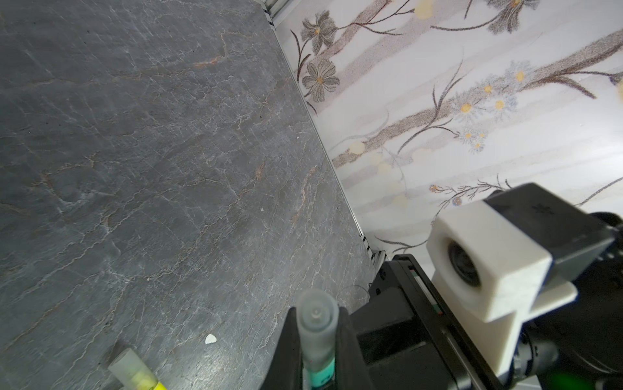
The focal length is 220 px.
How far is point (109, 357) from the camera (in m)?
0.17
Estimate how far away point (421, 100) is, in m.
0.52
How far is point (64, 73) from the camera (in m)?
0.20
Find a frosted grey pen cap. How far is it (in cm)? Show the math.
Pixel: (316, 305)
Endpoints: (298, 331), (335, 329)
Apparent size = √((335 − 298)² + (331 − 329)²) = 37 px
True size ≈ 1.2 cm
Distance = focal length × true size ÷ apparent size = 220 × 1.2 ÷ 37 = 7.1 cm
